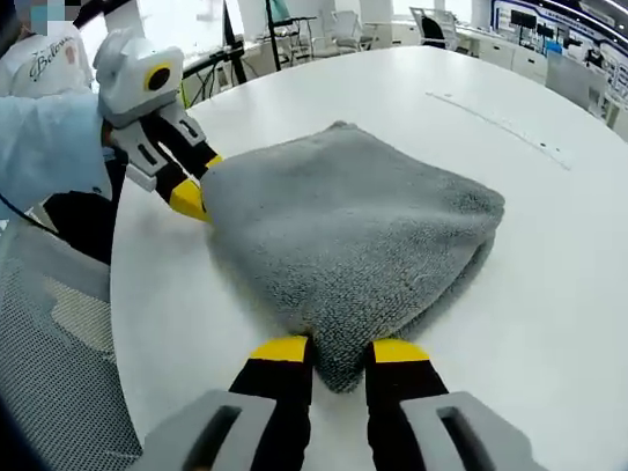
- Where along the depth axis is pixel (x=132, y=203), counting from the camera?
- 29.9 cm
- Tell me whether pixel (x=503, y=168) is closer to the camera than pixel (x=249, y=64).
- Yes
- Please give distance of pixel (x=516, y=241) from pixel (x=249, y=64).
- 227.3 cm
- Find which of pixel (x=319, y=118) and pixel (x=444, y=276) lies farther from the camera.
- Pixel (x=319, y=118)
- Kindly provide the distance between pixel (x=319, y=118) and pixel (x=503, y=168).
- 26.2 cm
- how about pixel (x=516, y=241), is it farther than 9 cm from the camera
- Yes
